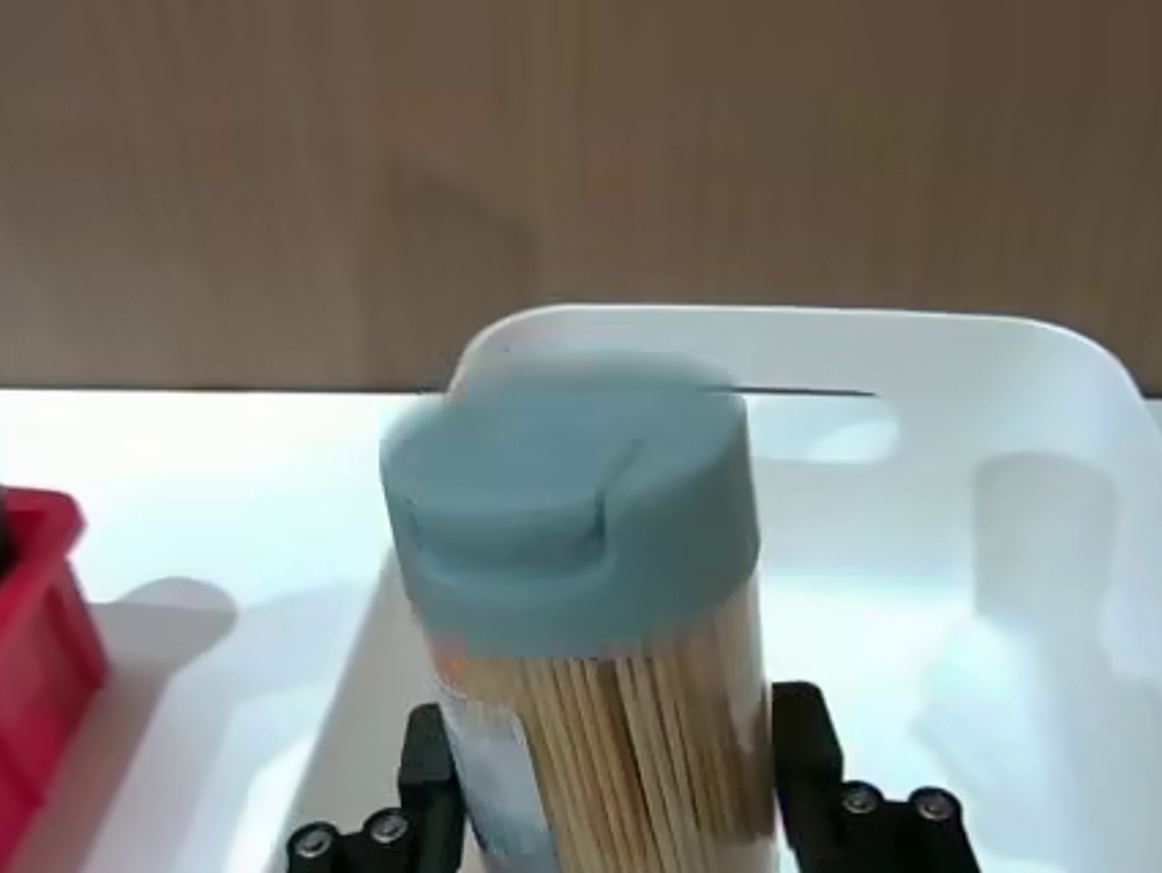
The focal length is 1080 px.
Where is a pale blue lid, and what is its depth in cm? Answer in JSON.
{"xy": [571, 503], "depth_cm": 11.1}
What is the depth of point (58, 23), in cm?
42.9
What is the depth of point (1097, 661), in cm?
31.0
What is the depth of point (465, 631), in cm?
12.1
